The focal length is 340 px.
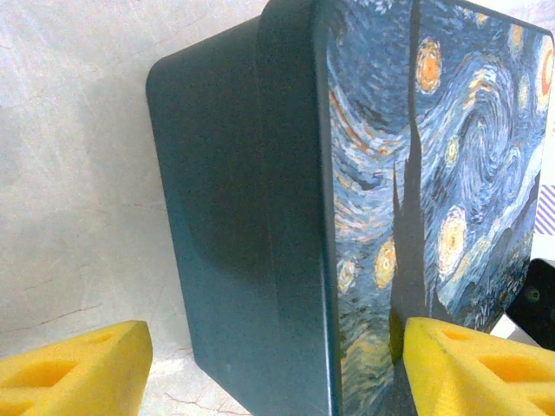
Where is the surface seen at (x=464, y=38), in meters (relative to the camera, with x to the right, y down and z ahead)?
(0.049, -0.044, 0.086)

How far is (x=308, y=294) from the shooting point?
0.221ft

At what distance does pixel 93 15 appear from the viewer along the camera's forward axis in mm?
97

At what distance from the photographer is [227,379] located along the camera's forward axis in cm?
11.5

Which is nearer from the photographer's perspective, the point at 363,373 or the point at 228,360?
the point at 363,373

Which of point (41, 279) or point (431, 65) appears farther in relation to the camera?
point (41, 279)

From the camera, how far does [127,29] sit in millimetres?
103

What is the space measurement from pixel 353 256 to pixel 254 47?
4.4 centimetres

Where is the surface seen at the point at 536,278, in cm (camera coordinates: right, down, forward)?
(15.0, 4.0, 19.2)

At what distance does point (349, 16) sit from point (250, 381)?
0.097 m

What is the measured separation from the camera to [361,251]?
0.069 metres

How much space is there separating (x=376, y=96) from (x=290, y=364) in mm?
62

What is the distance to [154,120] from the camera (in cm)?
10.8

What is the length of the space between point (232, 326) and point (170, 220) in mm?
42

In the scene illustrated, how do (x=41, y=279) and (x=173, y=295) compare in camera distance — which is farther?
(x=173, y=295)

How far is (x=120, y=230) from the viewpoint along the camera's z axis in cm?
11.0

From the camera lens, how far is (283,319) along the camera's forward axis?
77 millimetres

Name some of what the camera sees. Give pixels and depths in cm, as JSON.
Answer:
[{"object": "tin", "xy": [235, 217], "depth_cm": 8.3}]
